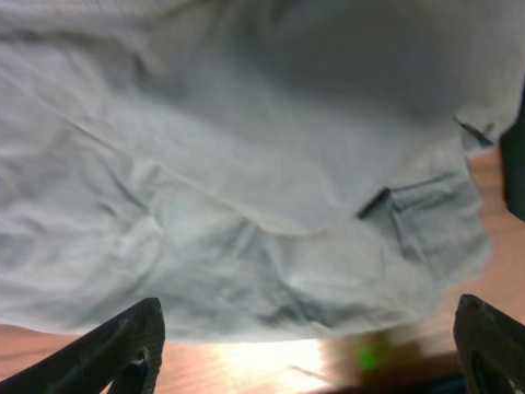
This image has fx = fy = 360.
How far does the grey cloth at [191, 131] sit to either side of the jaws? Roughly is fine.
=> 8 cm left.
What distance along the pointing axis separates the jaws from the grey cloth at [191, 131]? Roughly is fine.
=> 15 cm.
Would you say the end effector should go up or down, in its camera view, to point directly at the grey cloth at [191, 131]?
=> Up.
